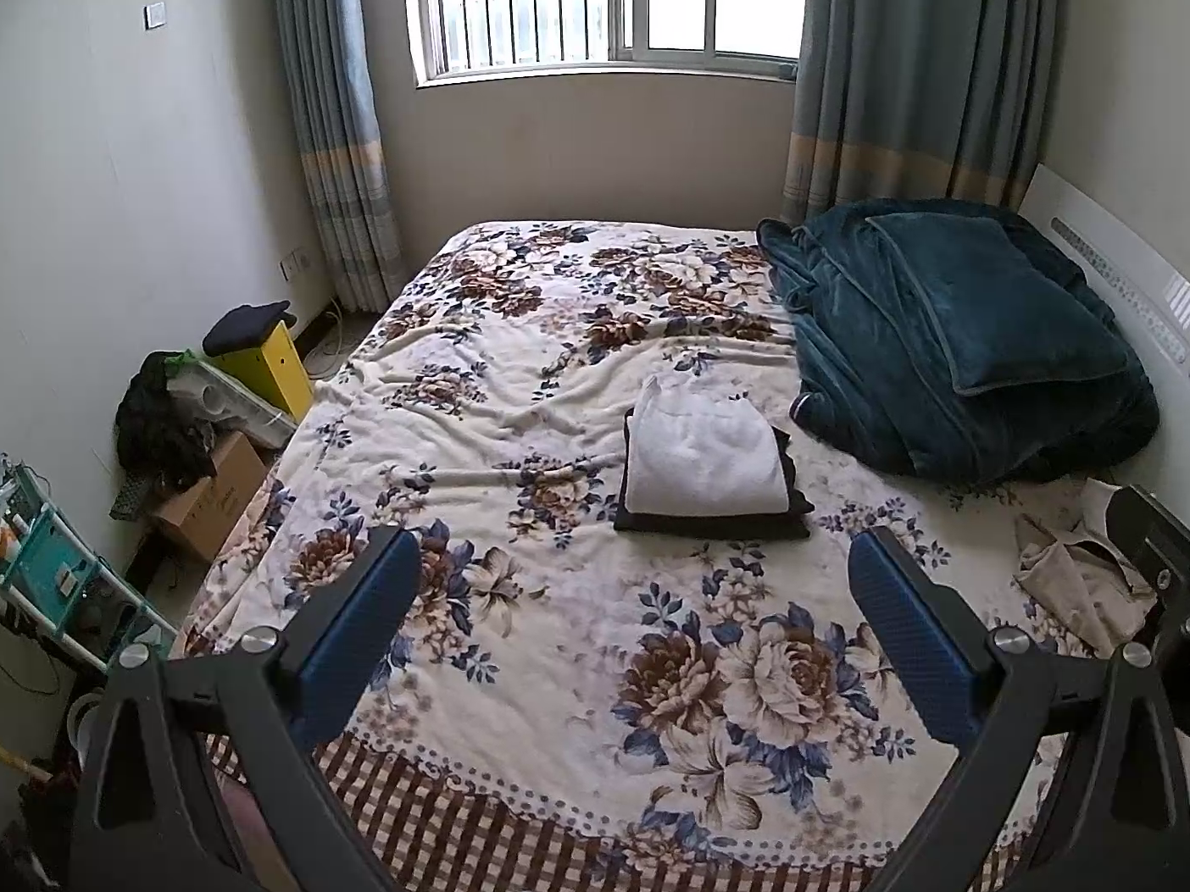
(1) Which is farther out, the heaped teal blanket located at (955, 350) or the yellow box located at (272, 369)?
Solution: The yellow box is the farther one.
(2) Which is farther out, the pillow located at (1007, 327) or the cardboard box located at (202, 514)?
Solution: The cardboard box is the farther one.
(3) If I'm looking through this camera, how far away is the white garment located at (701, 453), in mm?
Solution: Estimated at 774 mm.
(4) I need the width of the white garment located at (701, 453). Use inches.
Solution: 9.2 in wide.
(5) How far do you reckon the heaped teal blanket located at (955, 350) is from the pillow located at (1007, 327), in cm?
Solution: It's about 10.5 cm.
